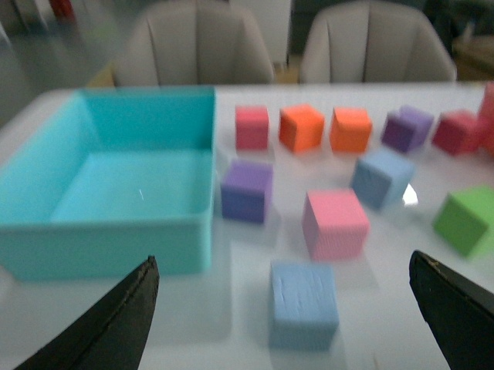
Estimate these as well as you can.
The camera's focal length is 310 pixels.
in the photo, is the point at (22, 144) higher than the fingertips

Yes.

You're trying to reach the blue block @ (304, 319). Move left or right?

Right.

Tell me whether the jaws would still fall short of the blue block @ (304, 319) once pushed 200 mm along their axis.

No.

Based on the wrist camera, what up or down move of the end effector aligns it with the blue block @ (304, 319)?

Down: 154 mm.

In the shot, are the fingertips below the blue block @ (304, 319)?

No.

